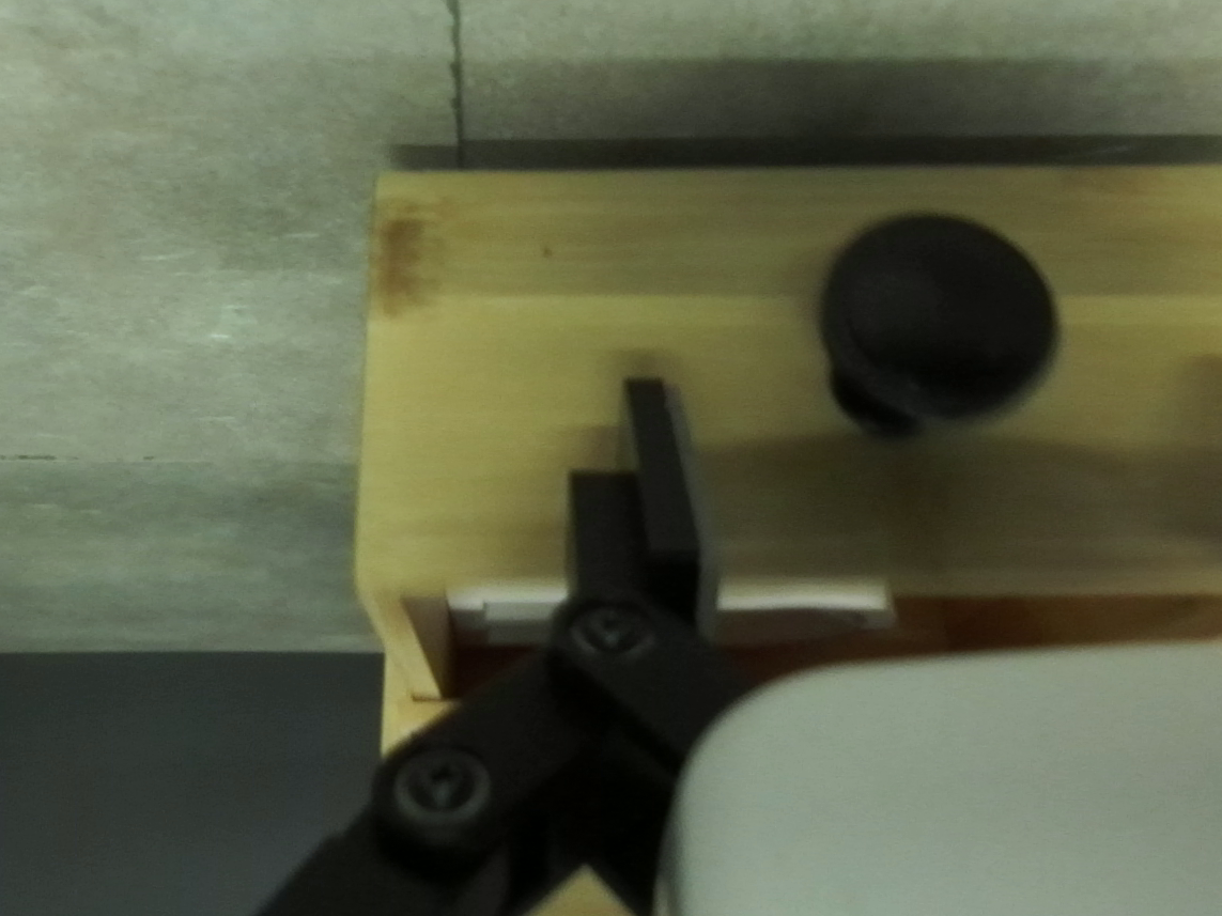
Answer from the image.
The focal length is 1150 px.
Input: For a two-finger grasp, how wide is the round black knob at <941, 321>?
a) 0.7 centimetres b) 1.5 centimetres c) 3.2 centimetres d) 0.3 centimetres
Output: c)
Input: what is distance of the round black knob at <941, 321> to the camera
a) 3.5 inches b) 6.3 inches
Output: b)
